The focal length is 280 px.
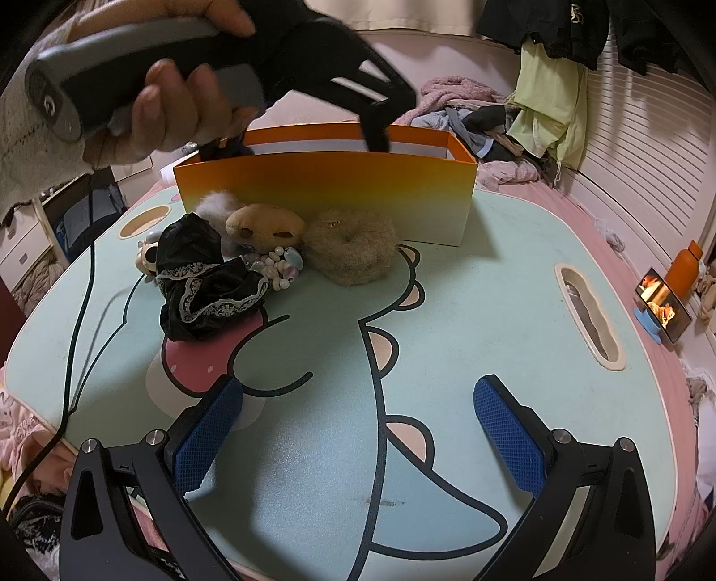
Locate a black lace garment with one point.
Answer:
[202,277]

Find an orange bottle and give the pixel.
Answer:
(685, 273)

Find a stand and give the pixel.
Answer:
[648, 324]

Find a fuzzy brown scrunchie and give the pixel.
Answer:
(354, 250)

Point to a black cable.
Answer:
[81, 313]

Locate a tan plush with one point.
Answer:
(264, 224)

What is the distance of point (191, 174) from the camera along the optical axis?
7.16 inches
